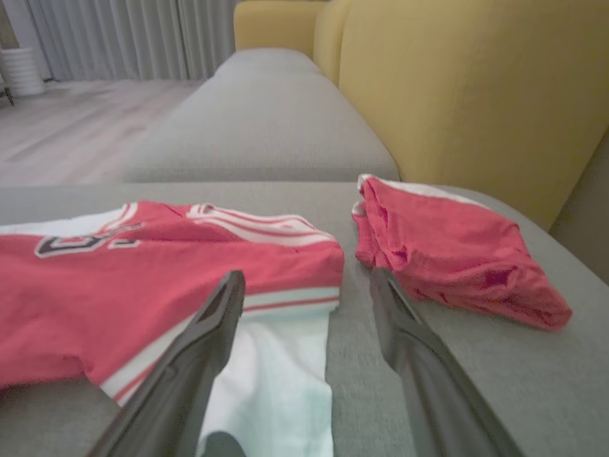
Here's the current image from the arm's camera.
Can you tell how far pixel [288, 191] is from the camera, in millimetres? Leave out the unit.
413
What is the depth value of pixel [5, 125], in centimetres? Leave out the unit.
195.3
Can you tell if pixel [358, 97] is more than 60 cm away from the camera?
yes
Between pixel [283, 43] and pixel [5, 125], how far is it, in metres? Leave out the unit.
1.993
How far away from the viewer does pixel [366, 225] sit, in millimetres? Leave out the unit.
298
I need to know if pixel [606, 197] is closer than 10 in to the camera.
no
